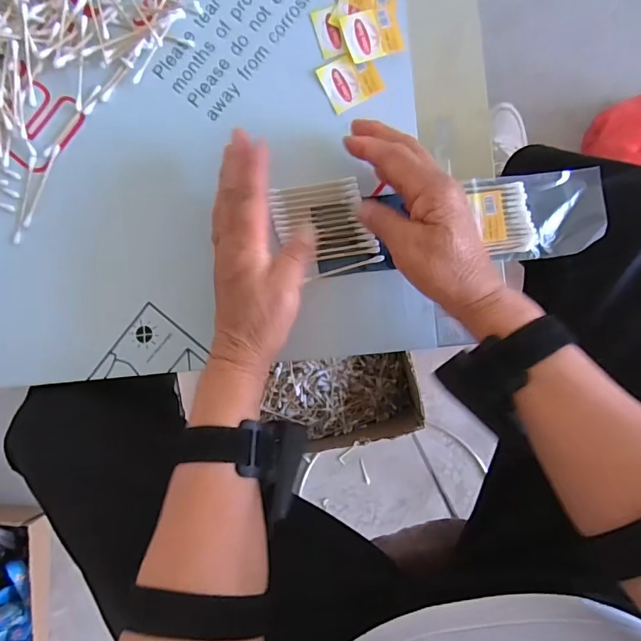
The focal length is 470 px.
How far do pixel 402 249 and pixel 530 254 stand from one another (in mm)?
133

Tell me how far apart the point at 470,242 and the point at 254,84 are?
224 millimetres

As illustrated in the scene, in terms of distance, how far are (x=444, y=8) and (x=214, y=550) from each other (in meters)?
0.424

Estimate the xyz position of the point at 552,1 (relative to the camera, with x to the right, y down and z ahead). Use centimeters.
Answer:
(43.0, -59.0, 86.7)

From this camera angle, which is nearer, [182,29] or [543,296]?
[182,29]

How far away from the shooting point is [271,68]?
0.379 metres

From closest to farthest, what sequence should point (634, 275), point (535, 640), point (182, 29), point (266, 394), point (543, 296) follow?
point (535, 640) → point (634, 275) → point (182, 29) → point (543, 296) → point (266, 394)

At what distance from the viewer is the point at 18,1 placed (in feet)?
1.204

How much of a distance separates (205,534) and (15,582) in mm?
758

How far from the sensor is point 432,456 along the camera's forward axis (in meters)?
0.835

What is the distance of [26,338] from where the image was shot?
1.305 ft

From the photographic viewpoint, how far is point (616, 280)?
0.350 meters

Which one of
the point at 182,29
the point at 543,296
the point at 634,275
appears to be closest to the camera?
the point at 634,275

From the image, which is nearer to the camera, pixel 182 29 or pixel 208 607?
pixel 182 29

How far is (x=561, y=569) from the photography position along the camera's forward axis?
33.9cm

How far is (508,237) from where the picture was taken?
36.4 cm

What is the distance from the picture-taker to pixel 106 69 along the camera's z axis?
0.379 metres

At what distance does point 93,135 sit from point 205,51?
0.115m

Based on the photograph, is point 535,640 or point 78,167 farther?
point 78,167

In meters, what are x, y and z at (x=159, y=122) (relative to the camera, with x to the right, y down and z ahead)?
(-0.132, -0.162, 0.383)

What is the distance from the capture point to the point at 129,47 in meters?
0.378

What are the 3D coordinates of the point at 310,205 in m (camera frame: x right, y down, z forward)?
(-0.008, -0.093, 0.378)

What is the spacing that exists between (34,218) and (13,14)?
15.8 centimetres
